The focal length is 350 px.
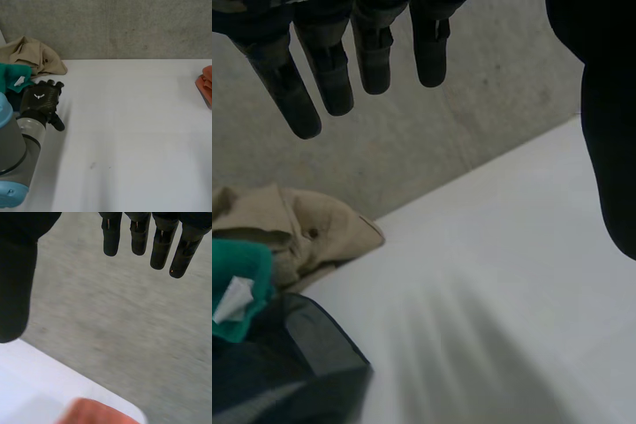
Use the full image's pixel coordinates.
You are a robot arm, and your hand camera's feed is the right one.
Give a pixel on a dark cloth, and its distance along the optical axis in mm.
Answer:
(272, 363), 240 mm

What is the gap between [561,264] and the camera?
30.6 centimetres

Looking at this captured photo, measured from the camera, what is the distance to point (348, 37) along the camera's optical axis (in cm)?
63.1

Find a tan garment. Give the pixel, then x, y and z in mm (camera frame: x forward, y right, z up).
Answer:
(291, 230), at (475, -178, -24)

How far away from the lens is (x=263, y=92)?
63.2cm

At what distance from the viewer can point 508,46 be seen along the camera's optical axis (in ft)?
2.26

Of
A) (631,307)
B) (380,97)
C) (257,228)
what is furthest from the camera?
(380,97)

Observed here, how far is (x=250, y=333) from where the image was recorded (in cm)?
34.7

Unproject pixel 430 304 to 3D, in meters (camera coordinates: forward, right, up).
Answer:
(0.346, 0.007, -0.092)

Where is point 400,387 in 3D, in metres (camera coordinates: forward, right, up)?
(0.264, -0.018, -0.134)

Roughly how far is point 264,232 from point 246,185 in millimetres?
262

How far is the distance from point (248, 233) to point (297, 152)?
26.9 cm

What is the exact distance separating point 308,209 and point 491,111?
413mm

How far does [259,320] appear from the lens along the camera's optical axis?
356mm

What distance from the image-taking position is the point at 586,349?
21.8 cm

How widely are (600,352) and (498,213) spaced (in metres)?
0.27

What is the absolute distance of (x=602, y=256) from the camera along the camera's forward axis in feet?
0.95

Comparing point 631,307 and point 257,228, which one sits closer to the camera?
point 631,307

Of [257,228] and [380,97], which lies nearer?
[257,228]
